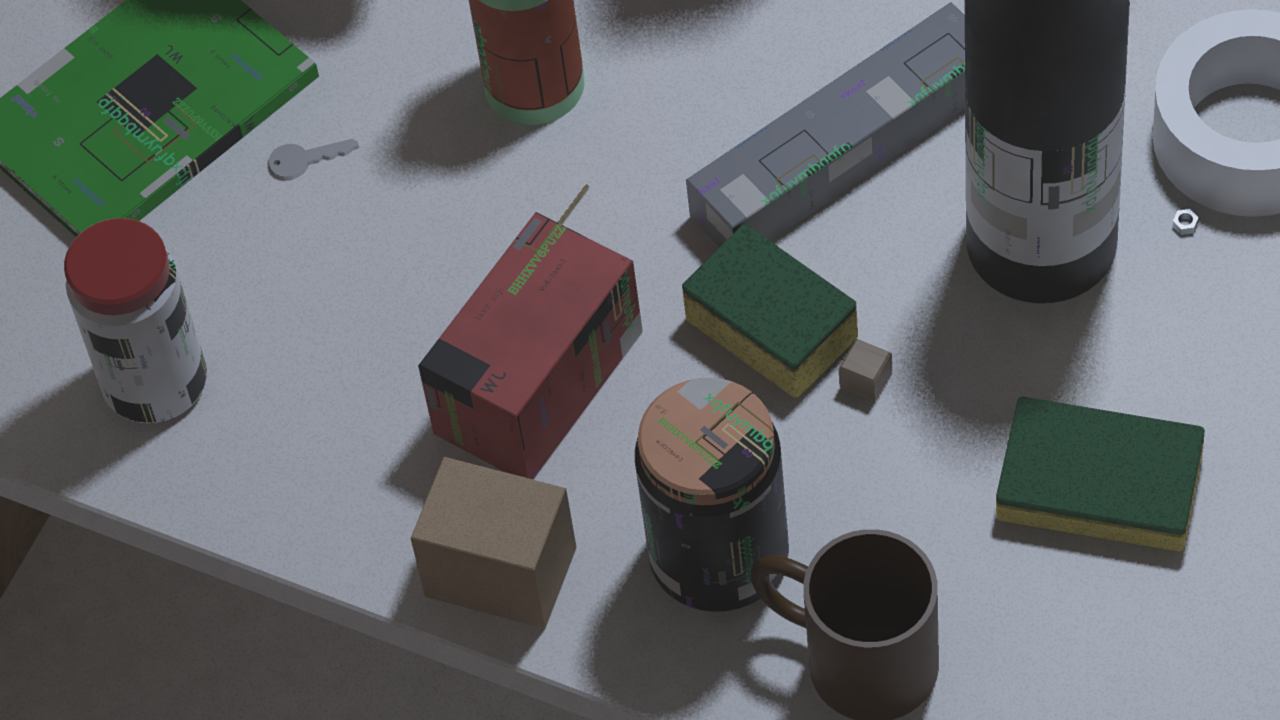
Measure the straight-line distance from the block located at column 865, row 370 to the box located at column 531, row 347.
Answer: Taking depth into account, the block located at column 865, row 370 and the box located at column 531, row 347 are 0.19 meters apart.
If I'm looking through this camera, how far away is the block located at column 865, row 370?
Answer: The block located at column 865, row 370 lies at roughly 2.30 meters from the camera.
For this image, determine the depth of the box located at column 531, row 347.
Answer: In this image, the depth of the box located at column 531, row 347 is roughly 2.26 meters.
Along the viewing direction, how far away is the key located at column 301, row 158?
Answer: The key located at column 301, row 158 sits 2.43 meters from the camera.
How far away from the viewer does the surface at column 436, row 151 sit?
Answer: Seen from the camera, the surface at column 436, row 151 lies at a depth of 2.43 meters.
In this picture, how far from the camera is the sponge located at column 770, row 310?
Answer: The distance between the camera and the sponge located at column 770, row 310 comes out to 2.31 meters.
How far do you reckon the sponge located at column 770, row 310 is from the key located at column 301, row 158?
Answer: The distance separating the sponge located at column 770, row 310 and the key located at column 301, row 158 is roughly 0.32 meters.
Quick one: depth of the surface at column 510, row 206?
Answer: The depth of the surface at column 510, row 206 is 2.40 meters.
